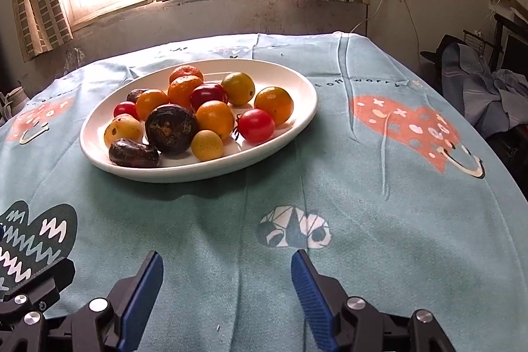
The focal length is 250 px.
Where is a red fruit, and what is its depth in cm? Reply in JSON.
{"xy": [255, 125], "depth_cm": 20.7}
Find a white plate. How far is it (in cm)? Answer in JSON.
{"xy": [240, 154], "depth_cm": 16.4}
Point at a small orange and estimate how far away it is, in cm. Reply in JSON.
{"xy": [273, 99], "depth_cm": 21.5}
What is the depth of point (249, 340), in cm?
11.1
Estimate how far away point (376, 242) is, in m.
0.13
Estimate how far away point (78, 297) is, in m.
0.14
